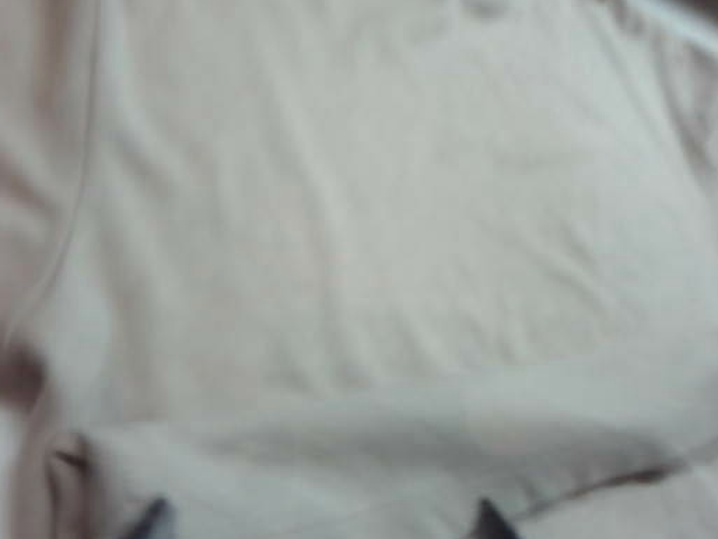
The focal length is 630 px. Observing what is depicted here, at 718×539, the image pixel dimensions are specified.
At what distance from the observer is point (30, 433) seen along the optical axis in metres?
0.17

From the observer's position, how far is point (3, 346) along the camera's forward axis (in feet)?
0.57

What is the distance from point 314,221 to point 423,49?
14.3 cm

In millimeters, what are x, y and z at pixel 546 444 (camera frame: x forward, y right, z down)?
(265, 79, 74)

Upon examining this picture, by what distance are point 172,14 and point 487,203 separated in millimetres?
163

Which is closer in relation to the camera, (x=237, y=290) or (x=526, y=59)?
(x=237, y=290)

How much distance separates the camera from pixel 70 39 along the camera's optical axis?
22.1 cm

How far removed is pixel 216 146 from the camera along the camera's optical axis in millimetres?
236

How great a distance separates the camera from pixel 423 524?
8.93 inches

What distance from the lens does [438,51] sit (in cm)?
34.6

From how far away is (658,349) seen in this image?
345mm

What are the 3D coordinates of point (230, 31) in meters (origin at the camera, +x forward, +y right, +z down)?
(0.264, -0.053, -0.098)

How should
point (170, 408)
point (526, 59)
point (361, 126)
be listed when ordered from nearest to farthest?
point (170, 408) → point (361, 126) → point (526, 59)

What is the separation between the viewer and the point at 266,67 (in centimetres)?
26.7

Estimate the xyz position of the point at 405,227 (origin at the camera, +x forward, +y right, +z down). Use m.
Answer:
(0.273, 0.020, -0.018)

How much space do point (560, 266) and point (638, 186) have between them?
128 millimetres

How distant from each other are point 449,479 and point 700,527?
158 mm

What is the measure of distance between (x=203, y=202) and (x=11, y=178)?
0.06 m

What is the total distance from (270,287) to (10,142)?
92mm

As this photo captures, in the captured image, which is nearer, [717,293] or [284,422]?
[284,422]

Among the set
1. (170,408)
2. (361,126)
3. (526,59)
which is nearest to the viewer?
(170,408)

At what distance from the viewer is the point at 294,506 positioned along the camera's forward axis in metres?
0.20
